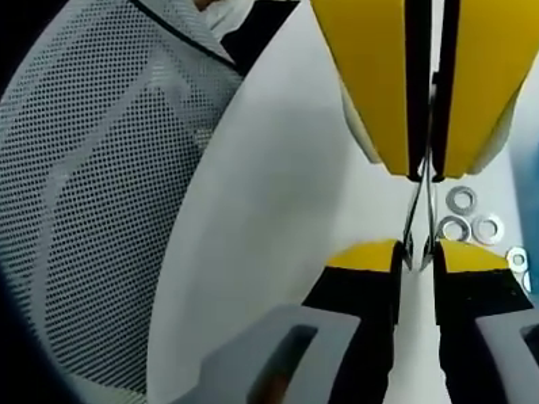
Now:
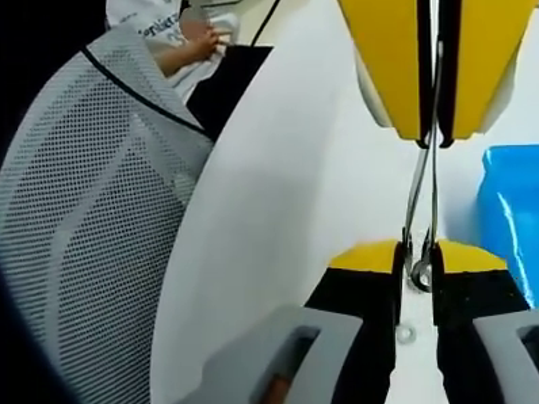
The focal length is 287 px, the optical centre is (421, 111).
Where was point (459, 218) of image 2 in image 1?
[525, 160]
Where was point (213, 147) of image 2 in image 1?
[243, 81]
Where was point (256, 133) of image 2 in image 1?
[294, 66]
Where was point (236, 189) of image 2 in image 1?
[268, 123]
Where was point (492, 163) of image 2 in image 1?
out of view
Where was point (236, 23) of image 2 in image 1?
out of view
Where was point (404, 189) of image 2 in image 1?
hidden
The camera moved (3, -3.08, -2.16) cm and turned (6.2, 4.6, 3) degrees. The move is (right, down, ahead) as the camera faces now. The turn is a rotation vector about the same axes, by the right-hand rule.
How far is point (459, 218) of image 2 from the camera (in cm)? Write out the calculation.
Same point in image 1: (525, 160)
Lens distortion: too large to triangulate
Depth by eye: about 20.9 cm
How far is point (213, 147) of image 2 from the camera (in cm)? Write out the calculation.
Same point in image 1: (243, 81)
Lens distortion: too large to triangulate
Depth by eye: about 22.9 cm
